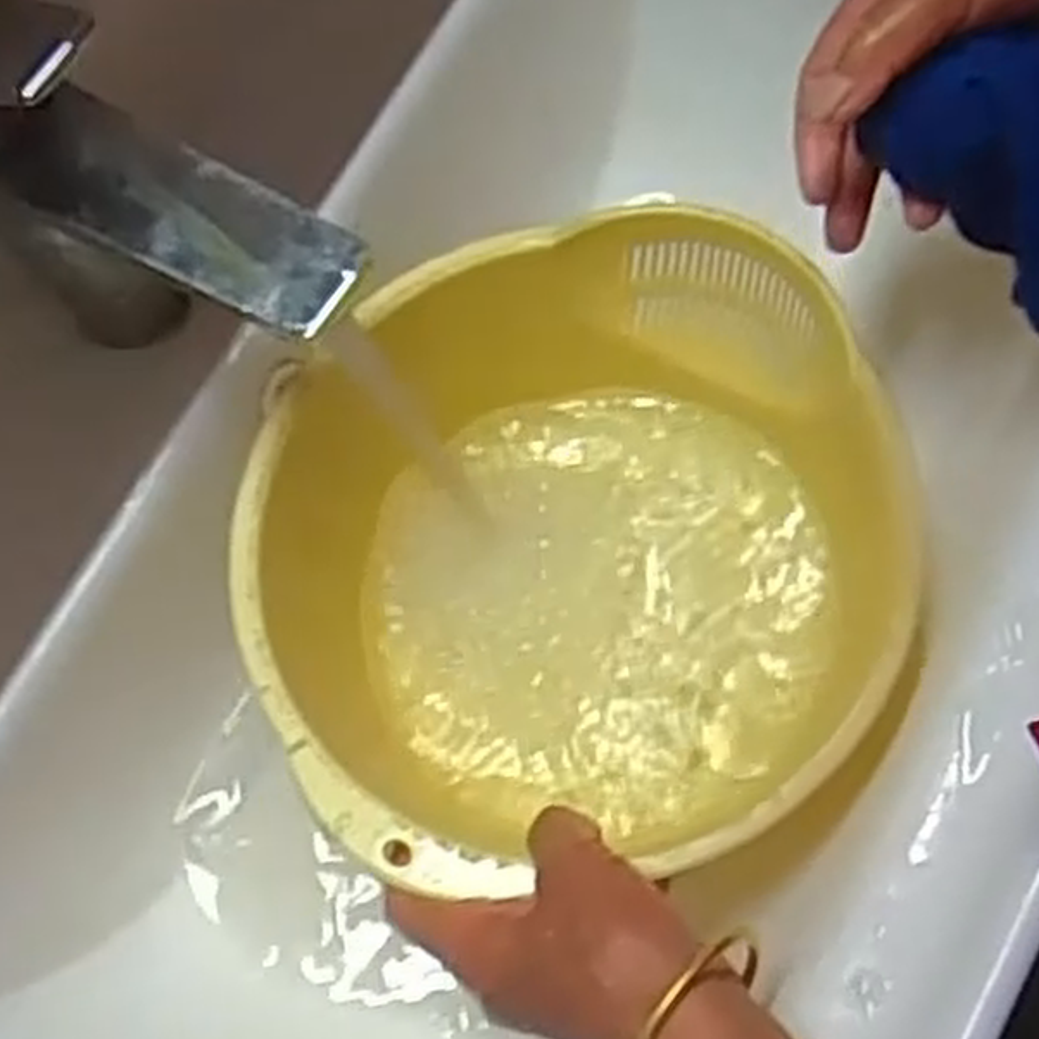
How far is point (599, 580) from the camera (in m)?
0.49
